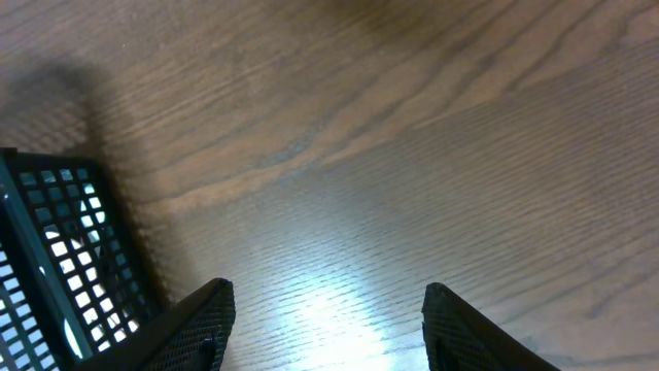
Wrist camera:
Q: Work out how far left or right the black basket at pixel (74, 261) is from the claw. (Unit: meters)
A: It's 0.168 meters to the left.
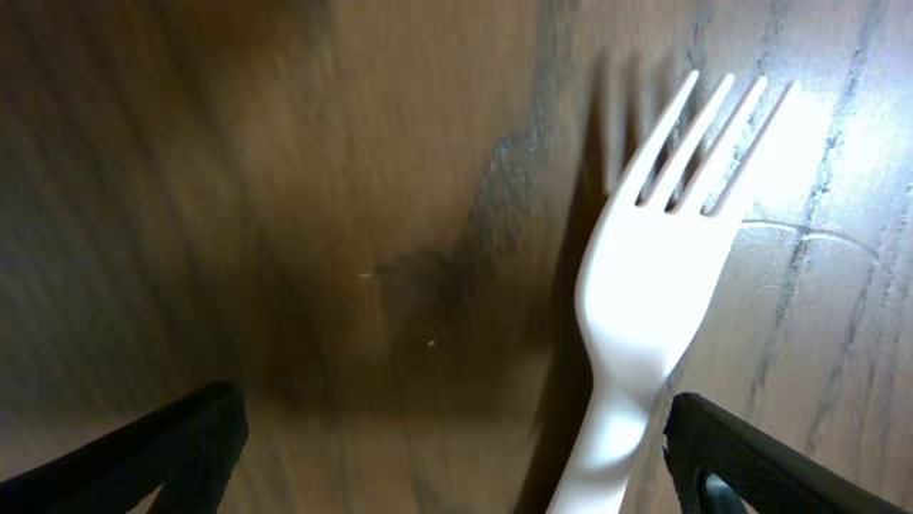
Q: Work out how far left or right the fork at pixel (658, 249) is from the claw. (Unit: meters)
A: It's 0.037 meters to the right.
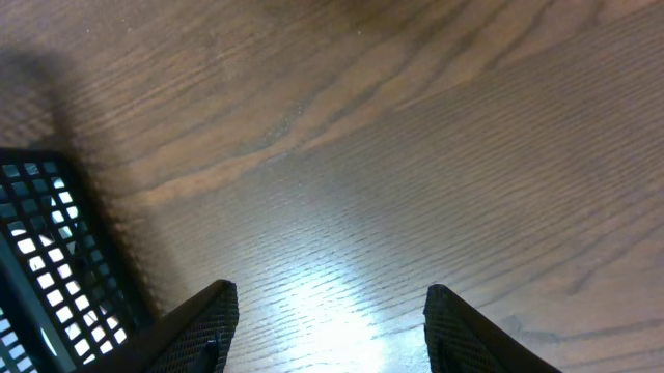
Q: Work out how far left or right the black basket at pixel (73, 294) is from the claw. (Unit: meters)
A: It's 0.171 meters to the left.
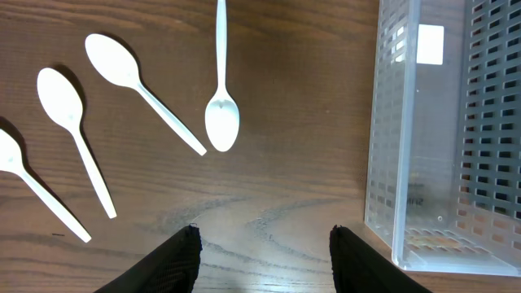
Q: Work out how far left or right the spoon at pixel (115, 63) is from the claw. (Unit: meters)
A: It's 0.158 meters to the left.
